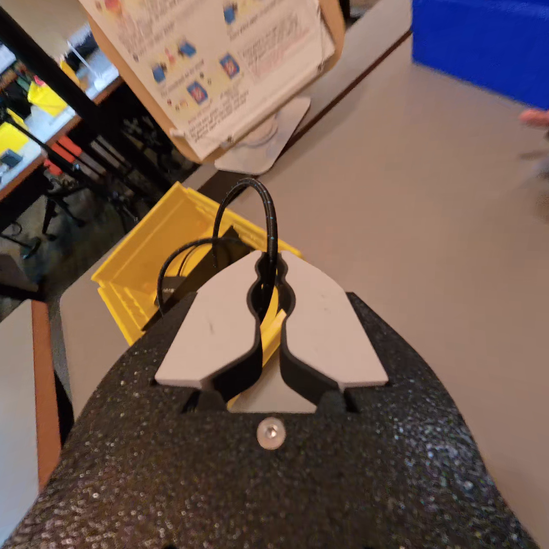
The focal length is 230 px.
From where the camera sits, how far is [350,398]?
0.061 metres

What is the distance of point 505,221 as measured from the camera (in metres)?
0.291

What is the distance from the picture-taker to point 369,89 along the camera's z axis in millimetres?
474

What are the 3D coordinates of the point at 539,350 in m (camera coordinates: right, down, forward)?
(0.262, 0.076, 0.233)

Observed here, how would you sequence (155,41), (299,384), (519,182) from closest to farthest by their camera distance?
(299,384) → (519,182) → (155,41)

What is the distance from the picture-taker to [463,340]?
0.846 feet

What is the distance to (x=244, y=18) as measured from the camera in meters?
0.342

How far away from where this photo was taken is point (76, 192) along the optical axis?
88.39 inches

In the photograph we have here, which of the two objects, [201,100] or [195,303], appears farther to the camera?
[201,100]

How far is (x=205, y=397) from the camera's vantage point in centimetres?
5.9

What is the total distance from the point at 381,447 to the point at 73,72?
2.026 m

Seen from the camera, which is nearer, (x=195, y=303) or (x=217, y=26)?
(x=195, y=303)

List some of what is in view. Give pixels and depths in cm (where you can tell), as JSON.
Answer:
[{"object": "instruction sheet", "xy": [211, 70], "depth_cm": 35.5}, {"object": "black braided hdmi cable", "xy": [267, 211]}, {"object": "blue bin", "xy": [476, 39], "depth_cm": 34.0}, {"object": "yellow bin", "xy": [139, 274], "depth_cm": 42.4}]

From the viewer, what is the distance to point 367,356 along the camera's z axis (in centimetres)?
7.0

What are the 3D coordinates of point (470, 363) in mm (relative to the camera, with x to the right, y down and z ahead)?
(207, 94, 248)

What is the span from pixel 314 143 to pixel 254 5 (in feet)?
0.704

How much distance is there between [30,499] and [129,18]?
663 millimetres

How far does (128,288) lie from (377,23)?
0.813m
